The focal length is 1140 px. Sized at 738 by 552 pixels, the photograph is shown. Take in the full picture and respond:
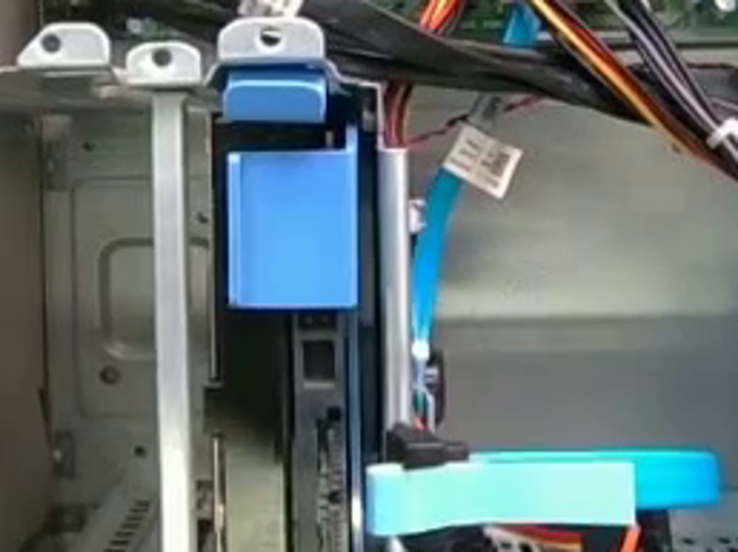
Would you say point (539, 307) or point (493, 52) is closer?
point (493, 52)

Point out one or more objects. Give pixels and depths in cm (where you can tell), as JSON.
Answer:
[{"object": "metal drive cage", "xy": [101, 307], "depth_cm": 34.4}, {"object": "light-blue data cable", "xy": [550, 487]}]

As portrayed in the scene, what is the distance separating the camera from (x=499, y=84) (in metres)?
0.28

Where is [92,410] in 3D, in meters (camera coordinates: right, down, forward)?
(-0.084, 0.040, 0.347)

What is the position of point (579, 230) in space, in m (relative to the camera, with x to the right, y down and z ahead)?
(0.065, -0.014, 0.349)

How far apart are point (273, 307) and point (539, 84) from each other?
0.11 m

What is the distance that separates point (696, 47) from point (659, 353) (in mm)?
94

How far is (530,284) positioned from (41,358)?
148 mm

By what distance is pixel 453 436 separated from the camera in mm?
355

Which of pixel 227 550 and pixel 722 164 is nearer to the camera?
pixel 227 550

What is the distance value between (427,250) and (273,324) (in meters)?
0.10

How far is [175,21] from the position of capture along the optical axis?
270 millimetres

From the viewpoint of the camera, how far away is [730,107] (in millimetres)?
280

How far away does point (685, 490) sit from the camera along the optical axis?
0.17m

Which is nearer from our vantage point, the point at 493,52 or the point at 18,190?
the point at 493,52

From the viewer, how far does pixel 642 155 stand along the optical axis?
34.6cm

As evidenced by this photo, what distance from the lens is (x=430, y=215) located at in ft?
0.95

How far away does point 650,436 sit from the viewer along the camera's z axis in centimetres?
35.6
